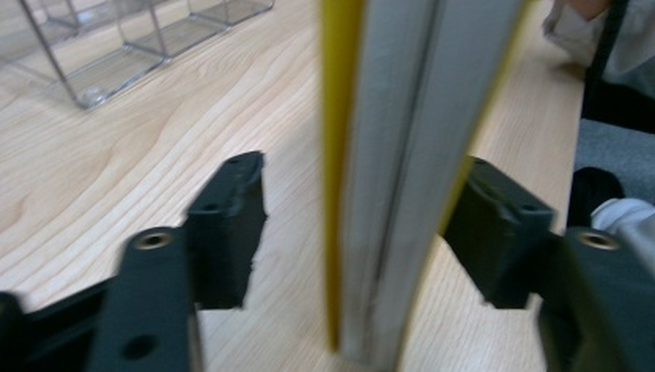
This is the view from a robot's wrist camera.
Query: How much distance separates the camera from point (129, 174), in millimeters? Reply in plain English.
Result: Point (129, 174) sits 199 mm from the camera.
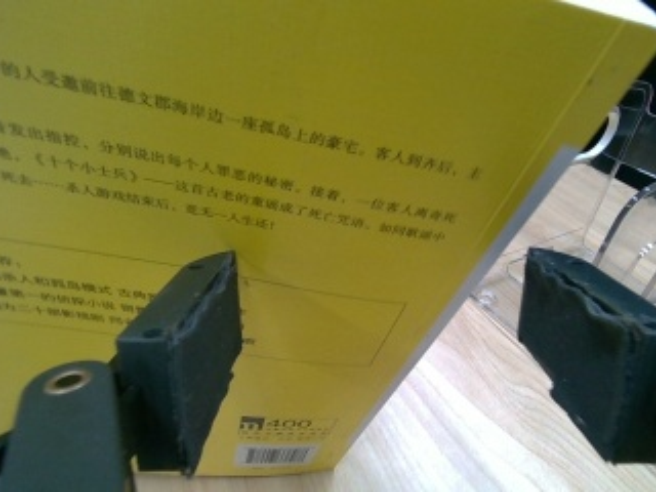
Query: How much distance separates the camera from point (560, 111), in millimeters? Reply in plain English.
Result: Point (560, 111) sits 89 mm from the camera.
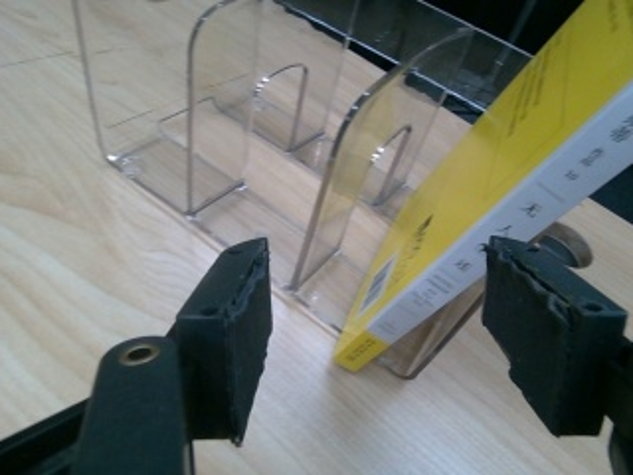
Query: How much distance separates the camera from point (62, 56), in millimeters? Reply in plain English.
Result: Point (62, 56) sits 359 mm from the camera.
